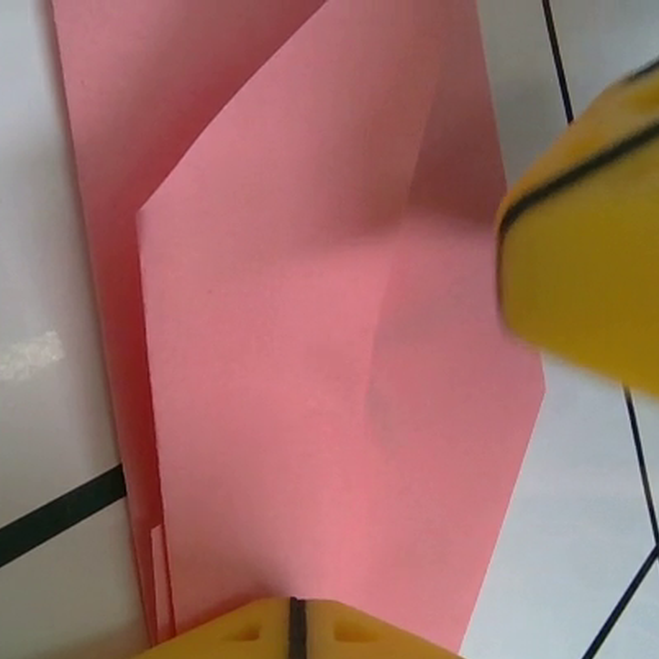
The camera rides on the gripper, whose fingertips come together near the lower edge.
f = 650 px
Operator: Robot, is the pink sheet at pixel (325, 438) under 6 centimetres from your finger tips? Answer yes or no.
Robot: yes
